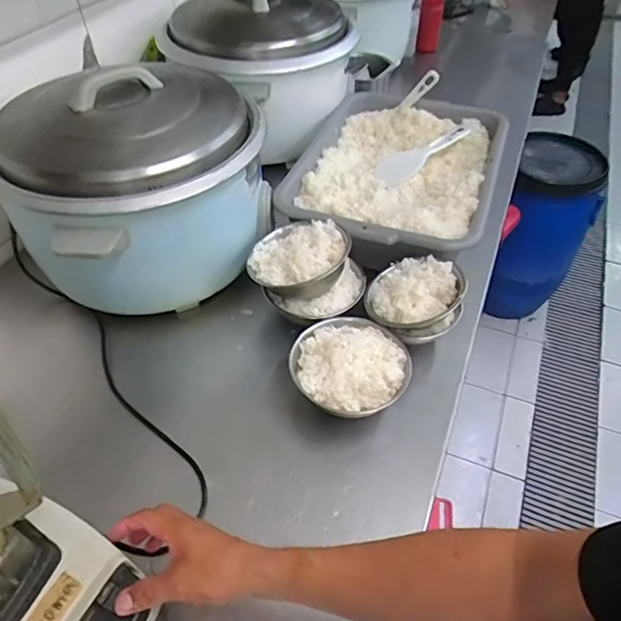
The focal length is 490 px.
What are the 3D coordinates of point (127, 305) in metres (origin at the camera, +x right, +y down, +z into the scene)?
(-0.314, -0.008, 0.844)

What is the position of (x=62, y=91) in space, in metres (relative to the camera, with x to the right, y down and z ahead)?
(-0.375, -0.332, 0.743)

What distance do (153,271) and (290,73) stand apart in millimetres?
515

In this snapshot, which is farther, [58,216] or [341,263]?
[341,263]

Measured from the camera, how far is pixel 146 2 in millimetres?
1202

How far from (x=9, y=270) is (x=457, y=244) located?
31.87 inches

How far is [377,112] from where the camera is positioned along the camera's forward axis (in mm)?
1164

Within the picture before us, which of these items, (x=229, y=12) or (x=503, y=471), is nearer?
(x=229, y=12)

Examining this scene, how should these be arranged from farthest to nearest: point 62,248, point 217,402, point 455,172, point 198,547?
point 455,172
point 217,402
point 62,248
point 198,547

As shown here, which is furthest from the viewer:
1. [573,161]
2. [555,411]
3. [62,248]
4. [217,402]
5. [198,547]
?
[555,411]

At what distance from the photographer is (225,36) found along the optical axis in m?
1.15

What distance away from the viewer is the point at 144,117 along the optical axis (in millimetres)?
747

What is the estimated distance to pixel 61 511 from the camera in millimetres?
486

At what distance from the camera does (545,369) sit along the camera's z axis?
5.789 feet

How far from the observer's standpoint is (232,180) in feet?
2.56

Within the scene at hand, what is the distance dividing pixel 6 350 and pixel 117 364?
1.016 ft

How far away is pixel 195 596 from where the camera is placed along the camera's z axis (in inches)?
17.16

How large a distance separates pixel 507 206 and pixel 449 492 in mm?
887

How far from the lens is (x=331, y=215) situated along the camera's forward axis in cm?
85.5

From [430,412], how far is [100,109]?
82.4 centimetres

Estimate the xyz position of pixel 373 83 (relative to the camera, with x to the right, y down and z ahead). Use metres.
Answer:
(0.180, -0.642, 1.392)

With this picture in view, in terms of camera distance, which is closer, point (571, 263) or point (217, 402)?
point (217, 402)

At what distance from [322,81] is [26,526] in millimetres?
1002
